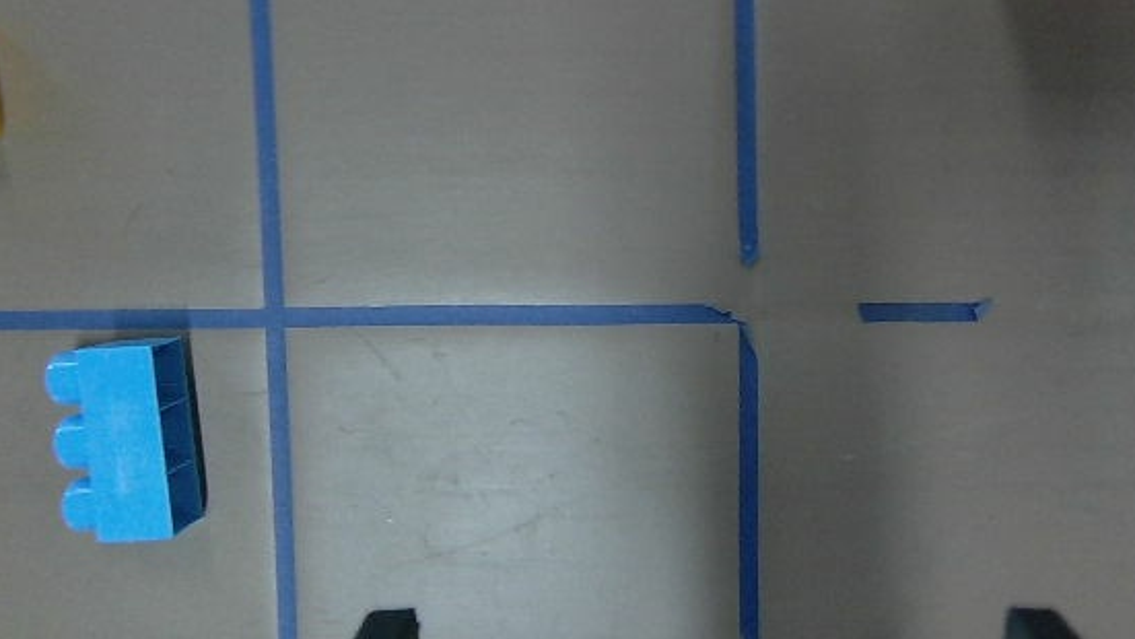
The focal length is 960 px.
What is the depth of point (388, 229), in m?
0.483
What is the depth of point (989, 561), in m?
0.497
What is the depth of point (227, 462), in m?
0.492
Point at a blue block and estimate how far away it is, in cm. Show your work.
Position in the image: (128, 435)
Endpoints: (112, 342), (138, 541)
Apparent size = sqrt((138 - 112)^2 + (541 - 342)^2) = 201 px
Real size ≈ 9.8 cm
Depth = focal length * real size / apparent size = 960 * 9.8 / 201 = 46.8 cm
